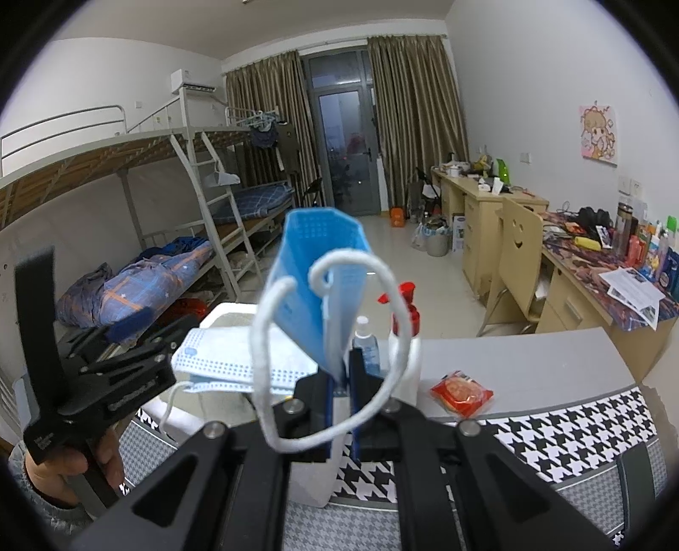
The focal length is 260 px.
### Need depth of the white foam box at (x=221, y=316) from the camera. Report lengths in centimeters.
Roughly 29.6 cm.

### Camera distance of the face masks at (x=238, y=360)? Report lengths in centimeters.
Roughly 12.8 cm.

### Depth reading at point (x=399, y=240)? Report lengths in centimeters.
Roughly 283.6 cm.

